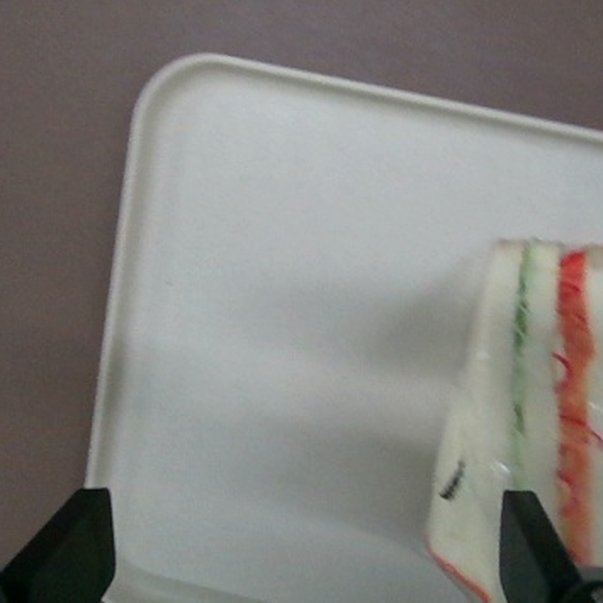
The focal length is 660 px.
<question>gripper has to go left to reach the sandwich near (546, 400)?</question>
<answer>no</answer>
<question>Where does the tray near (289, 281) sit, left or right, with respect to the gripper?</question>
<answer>left</answer>
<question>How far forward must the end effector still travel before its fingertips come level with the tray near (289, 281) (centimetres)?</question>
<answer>14 centimetres</answer>
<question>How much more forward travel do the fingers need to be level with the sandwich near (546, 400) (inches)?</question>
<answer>3 inches</answer>
